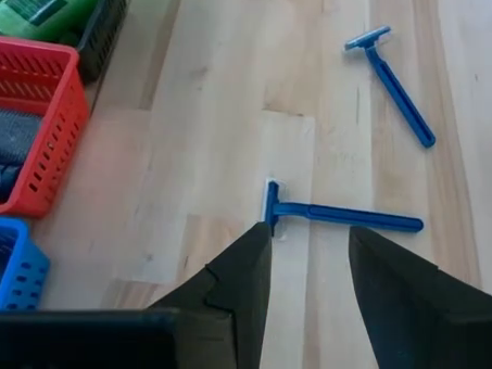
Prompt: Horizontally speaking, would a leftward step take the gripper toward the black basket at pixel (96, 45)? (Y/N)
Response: Y

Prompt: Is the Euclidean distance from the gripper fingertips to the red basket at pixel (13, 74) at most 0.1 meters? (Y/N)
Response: N

